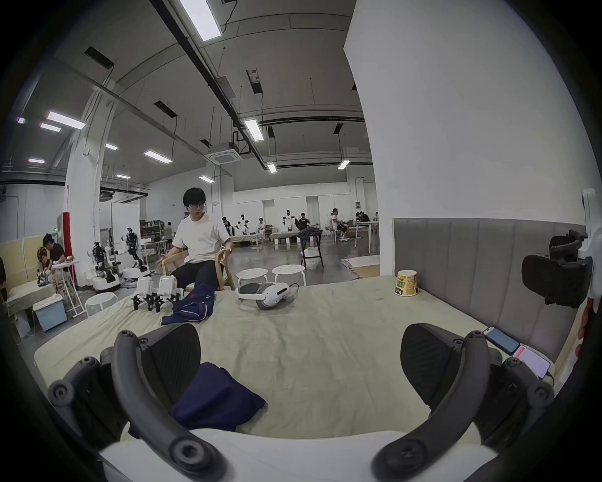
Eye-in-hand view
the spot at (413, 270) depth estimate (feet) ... 2.8
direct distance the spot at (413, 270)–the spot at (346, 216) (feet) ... 22.1
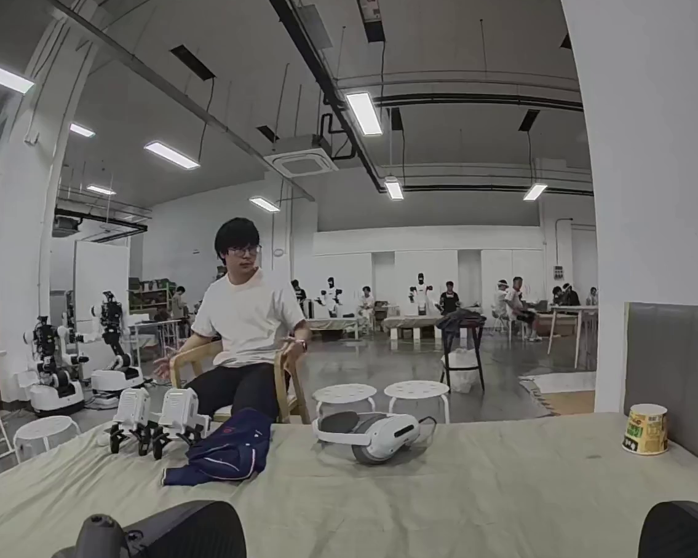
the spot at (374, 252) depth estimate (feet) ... 26.0
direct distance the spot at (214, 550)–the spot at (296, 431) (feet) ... 3.5
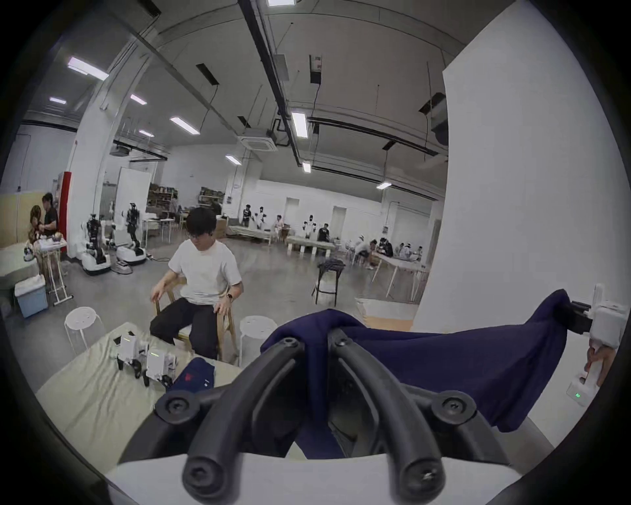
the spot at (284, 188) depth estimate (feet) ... 23.8
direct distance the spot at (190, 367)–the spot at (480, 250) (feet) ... 5.3
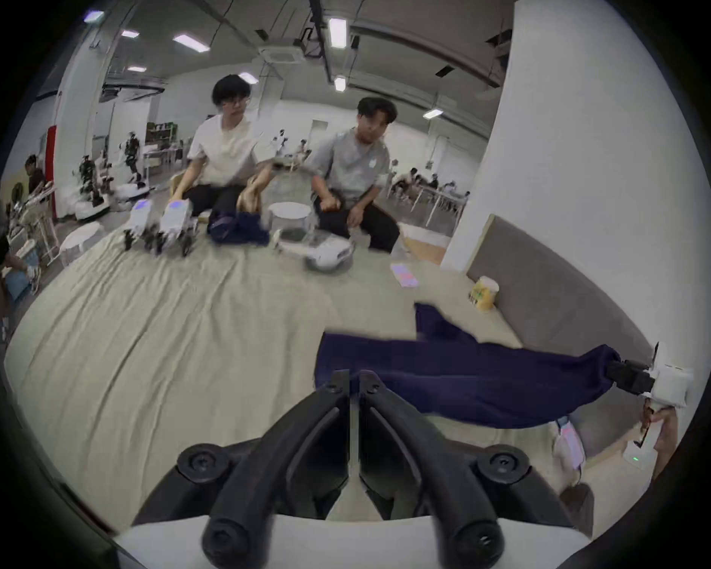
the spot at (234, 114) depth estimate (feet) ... 2.8
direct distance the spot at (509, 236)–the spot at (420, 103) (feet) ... 24.3
